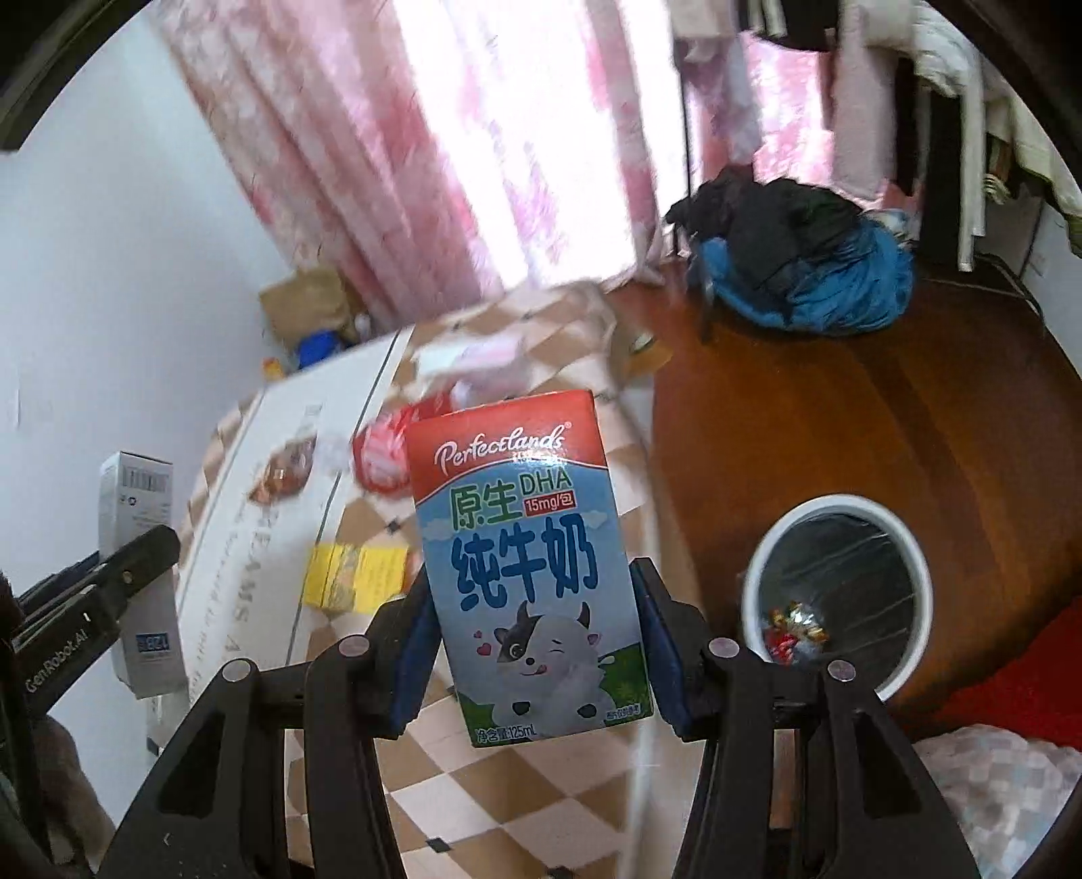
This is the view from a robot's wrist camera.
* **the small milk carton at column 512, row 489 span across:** 4.8 cm.
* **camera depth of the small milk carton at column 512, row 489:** 9.9 cm.
